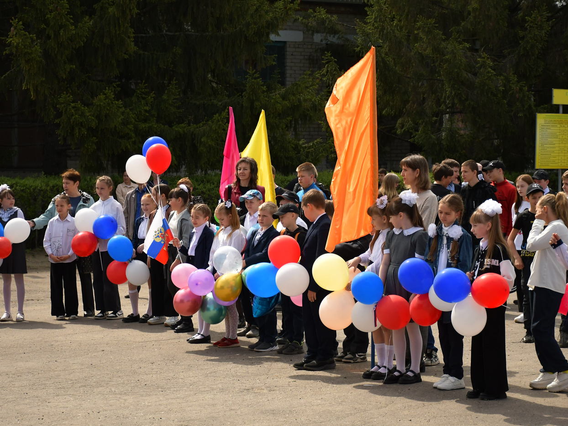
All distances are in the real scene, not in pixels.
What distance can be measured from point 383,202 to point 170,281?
318cm

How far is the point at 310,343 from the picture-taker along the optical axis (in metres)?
6.86

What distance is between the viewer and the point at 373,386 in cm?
616

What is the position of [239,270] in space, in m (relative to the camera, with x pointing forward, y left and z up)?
(7.45, 0.45, -0.59)

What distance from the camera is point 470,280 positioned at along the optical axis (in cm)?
577

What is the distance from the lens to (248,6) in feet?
58.6

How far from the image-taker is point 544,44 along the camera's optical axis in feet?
63.0

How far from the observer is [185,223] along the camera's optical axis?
873 cm

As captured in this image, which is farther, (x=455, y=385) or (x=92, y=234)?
(x=92, y=234)

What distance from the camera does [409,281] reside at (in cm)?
569

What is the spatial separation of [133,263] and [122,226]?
0.90m

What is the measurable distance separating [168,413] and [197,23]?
14272 mm

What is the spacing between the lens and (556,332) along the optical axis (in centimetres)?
833

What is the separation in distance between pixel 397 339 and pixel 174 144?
11854 millimetres

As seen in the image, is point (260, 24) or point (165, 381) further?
point (260, 24)

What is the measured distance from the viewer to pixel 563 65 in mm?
19443

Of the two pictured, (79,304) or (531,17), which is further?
(531,17)

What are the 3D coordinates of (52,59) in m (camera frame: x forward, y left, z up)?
(16.04, 5.05, 3.35)

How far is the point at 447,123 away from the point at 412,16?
123 inches

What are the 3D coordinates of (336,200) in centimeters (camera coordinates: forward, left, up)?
(678, -48, 12)

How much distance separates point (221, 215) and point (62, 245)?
8.48 ft

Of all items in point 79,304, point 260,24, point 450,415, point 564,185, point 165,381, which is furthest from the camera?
point 260,24

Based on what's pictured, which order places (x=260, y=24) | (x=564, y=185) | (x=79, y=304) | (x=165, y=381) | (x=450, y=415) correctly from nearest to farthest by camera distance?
(x=450, y=415) < (x=165, y=381) < (x=564, y=185) < (x=79, y=304) < (x=260, y=24)
